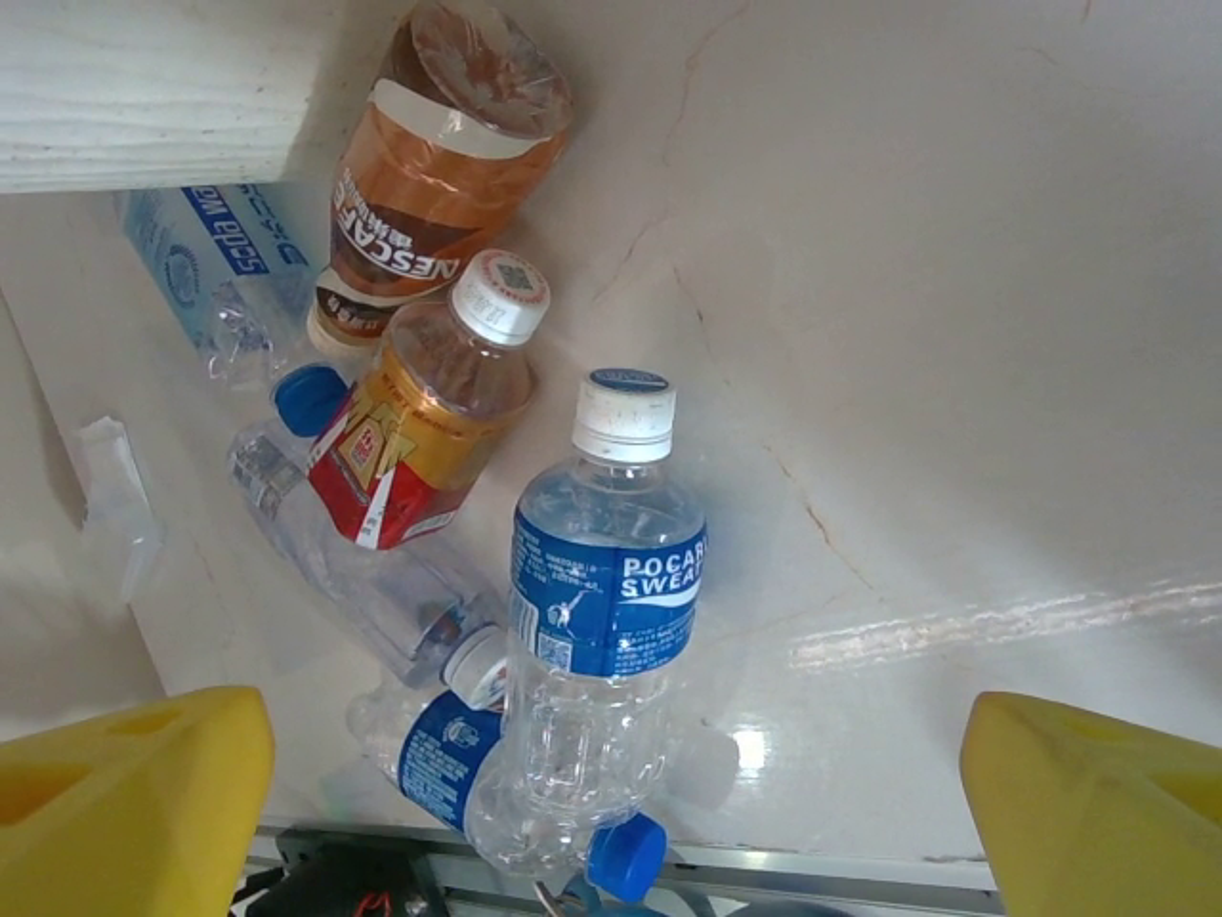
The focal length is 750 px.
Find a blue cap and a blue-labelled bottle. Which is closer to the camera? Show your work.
Blue cap: at (625, 851), depth ≈ 27.7 cm
Blue-labelled bottle: at (608, 533), depth ≈ 22.1 cm
Comparison: 22.1 < 27.7
Closer: blue-labelled bottle
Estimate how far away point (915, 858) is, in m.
0.246
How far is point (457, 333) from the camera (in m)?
0.254
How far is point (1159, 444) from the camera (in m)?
0.177
